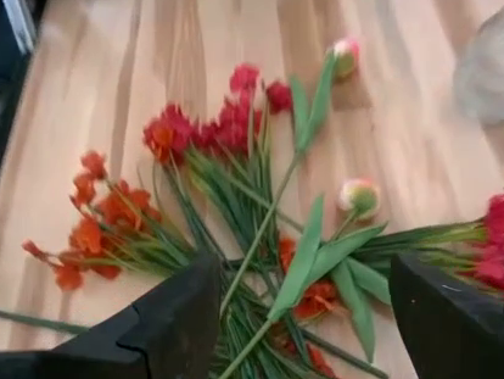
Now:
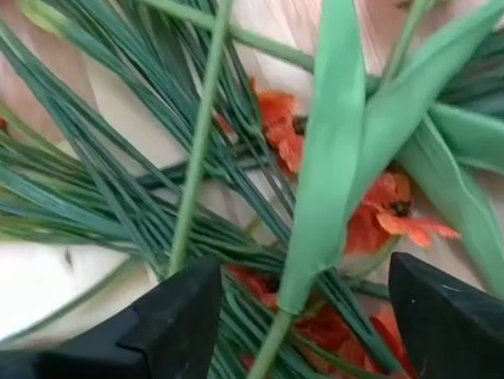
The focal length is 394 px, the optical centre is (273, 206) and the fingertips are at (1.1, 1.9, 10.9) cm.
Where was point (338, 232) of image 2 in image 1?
[299, 297]
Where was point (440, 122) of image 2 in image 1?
[349, 265]
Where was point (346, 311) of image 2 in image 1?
[294, 334]
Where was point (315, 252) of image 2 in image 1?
[286, 301]
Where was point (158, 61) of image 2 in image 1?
[242, 215]
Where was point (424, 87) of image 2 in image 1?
[342, 248]
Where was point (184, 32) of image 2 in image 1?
[256, 207]
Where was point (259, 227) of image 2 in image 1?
[267, 296]
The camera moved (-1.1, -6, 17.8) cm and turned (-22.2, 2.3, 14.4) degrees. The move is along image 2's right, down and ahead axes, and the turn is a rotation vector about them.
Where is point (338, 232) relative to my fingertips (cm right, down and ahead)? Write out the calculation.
Match in image 1: (299, 297)
Lens distortion: small
Corrected for the turn = (299, 297) rotated by (22.2, -2.3, -14.4) degrees = (285, 137)
Shift in y = 137 - 232 = -95 px
Pixels from centre = 137 - 206 = -69 px
Depth = (focal length * move down - pixels from centre * move ahead) / shift = (394 * (-6) - (-69) * 17.8) / (-95) = (-2364 - (-1228.2)) / (-95) = -1135.8 / (-95) = 12.0 cm
Right of the camera = (x - centre x) * depth / focal length = (338 - 273) * 12.0 / 394 = 2.0 cm
Down from the camera = (y - centre y) * depth / focal length = (232 - 206) * 12.0 / 394 = 0.8 cm
Offset = (right, down, depth) - fingertips = (2.0, 0.8, 12.0) - (1.1, 1.9, 10.9) = (0.9, -1.1, 1.1) cm
Between the fingers? maybe
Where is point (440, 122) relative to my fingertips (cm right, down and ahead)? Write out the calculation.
Match in image 1: (349, 265)
Lens distortion: small
Corrected for the turn = (349, 265) rotated by (22.2, -2.3, -14.4) degrees = (327, 92)
Shift in x = 327 - 440 = -113 px
Pixels from centre = 327 - 273 = 54 px
Depth = (focal length * move right - pixels from centre * move ahead) / shift = (394 * (-1.1) - 54 * 17.8) / (-113) = (-433.4 - 961.2) / (-113) = -1394.6 / (-113) = 12.3 cm
Right of the camera = (x - centre x) * depth / focal length = (440 - 273) * 12.3 / 394 = 5.2 cm
Down from the camera = (y - centre y) * depth / focal length = (122 - 206) * 12.3 / 394 = -2.6 cm
Offset = (right, down, depth) - fingertips = (5.2, -2.6, 12.3) - (1.1, 1.9, 10.9) = (4.1, -4.5, 1.4) cm
Between the fingers? no
